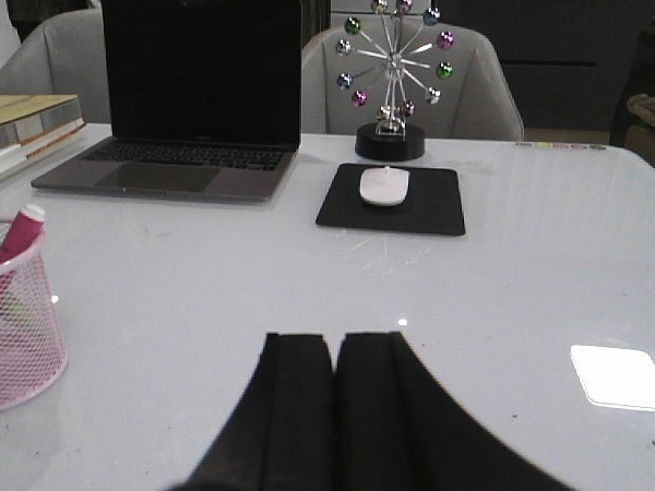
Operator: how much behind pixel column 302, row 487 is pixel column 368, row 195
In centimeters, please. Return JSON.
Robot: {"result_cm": 54.8}
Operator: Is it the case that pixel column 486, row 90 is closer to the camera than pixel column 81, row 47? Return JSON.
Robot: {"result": true}
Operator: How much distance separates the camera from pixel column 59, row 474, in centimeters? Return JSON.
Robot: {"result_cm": 30.8}
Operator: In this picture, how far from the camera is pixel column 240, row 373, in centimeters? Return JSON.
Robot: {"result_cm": 38.2}
